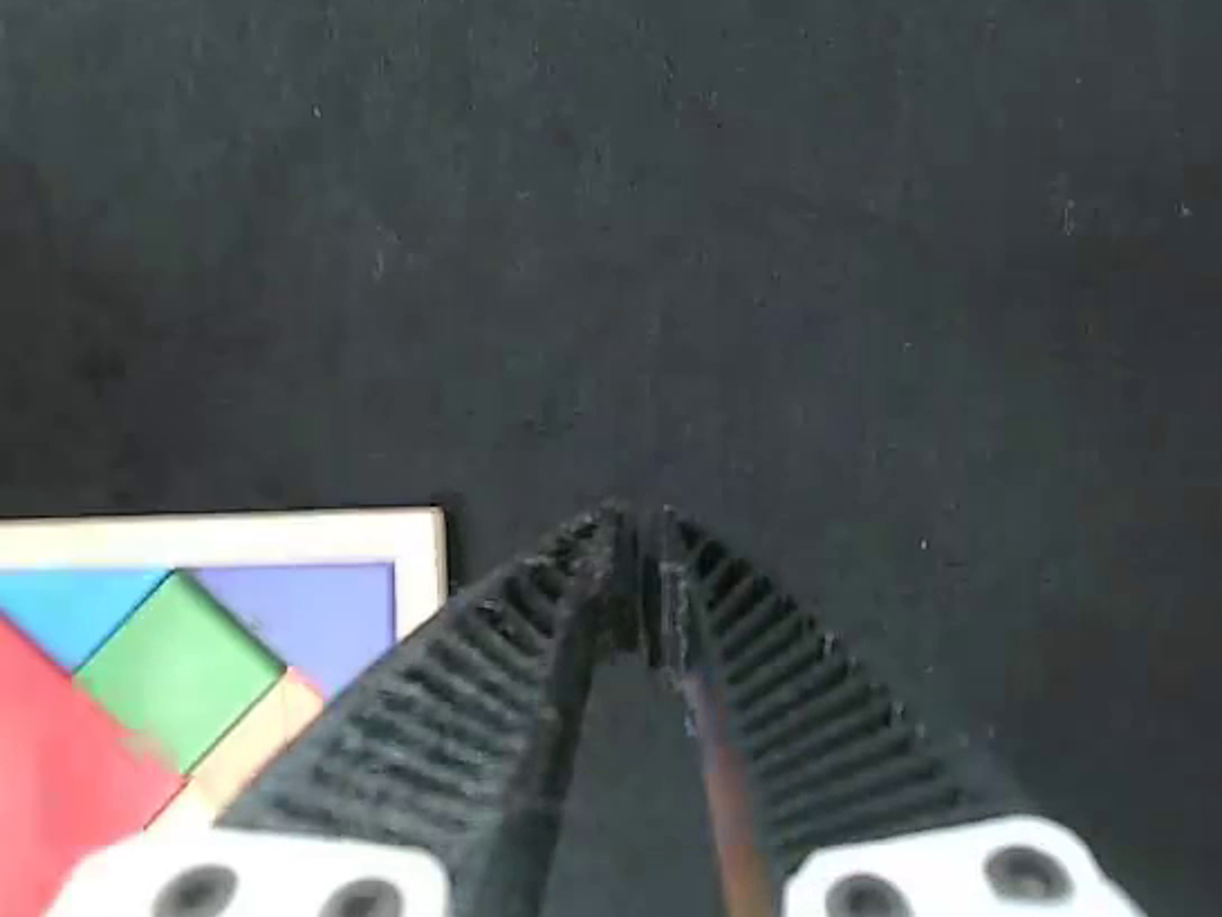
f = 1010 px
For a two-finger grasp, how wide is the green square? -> 3.5 centimeters, roughly.
